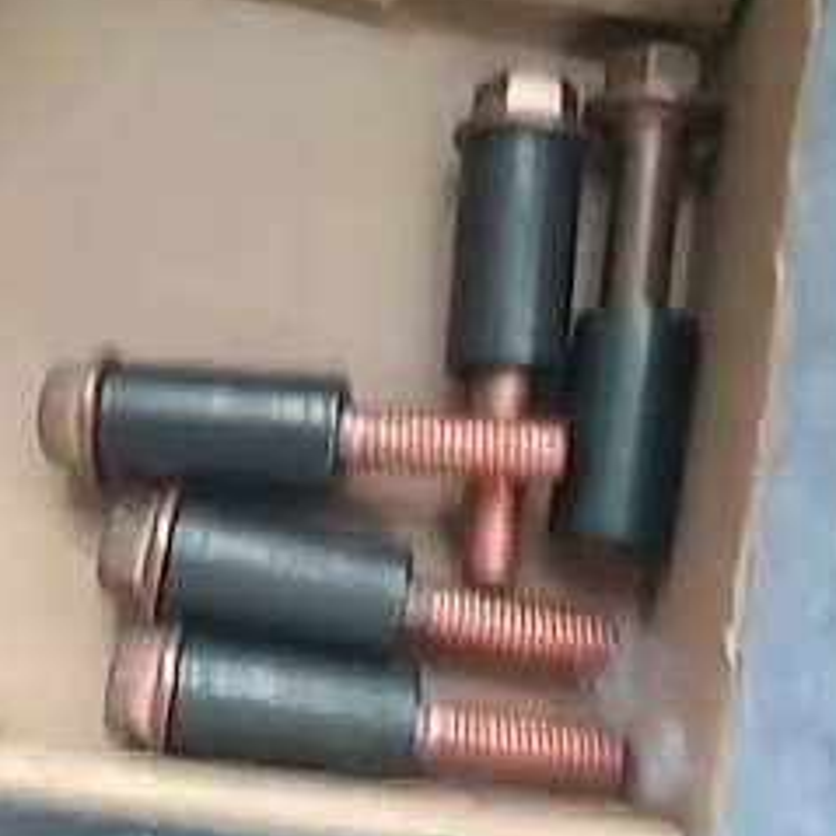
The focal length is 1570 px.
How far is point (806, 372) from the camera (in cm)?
24.0
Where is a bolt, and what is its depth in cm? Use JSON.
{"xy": [187, 694], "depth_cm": 21.8}
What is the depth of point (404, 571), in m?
0.221
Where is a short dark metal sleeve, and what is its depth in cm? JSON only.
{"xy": [250, 571], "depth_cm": 21.9}
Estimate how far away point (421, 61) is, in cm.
24.4
